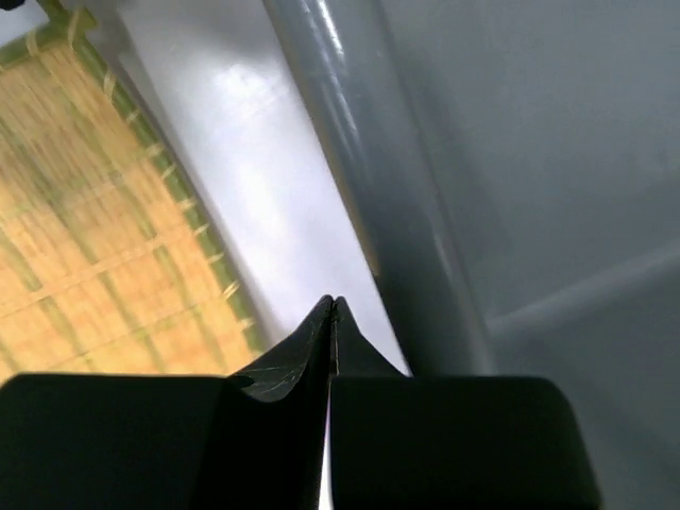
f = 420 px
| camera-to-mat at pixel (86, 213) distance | 0.216 metres |
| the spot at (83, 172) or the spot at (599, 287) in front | The spot at (83, 172) |
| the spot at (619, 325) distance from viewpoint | 0.240 metres |
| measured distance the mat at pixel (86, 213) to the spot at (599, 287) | 0.296 metres |
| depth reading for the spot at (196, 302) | 0.235 metres |
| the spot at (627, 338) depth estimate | 0.233 metres |
